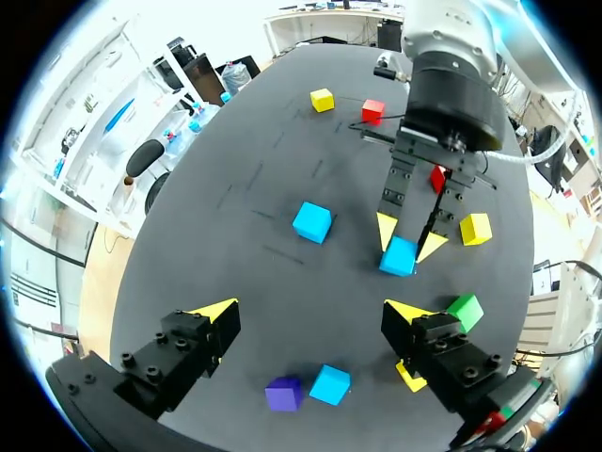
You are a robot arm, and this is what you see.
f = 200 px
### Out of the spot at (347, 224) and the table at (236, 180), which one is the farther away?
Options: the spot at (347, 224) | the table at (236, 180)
the table at (236, 180)

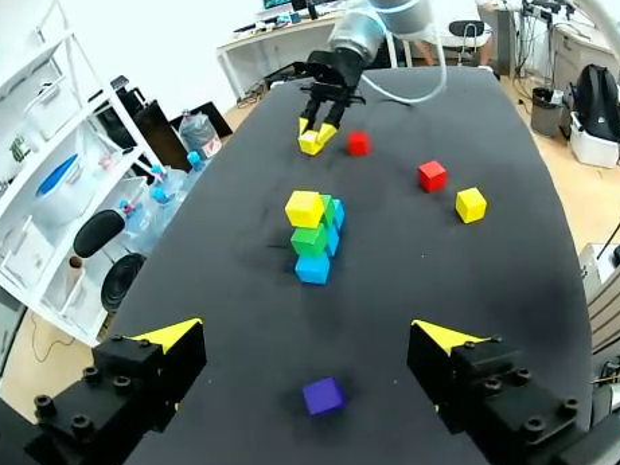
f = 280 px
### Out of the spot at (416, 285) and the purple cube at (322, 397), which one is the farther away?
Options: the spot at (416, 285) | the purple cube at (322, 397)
the spot at (416, 285)

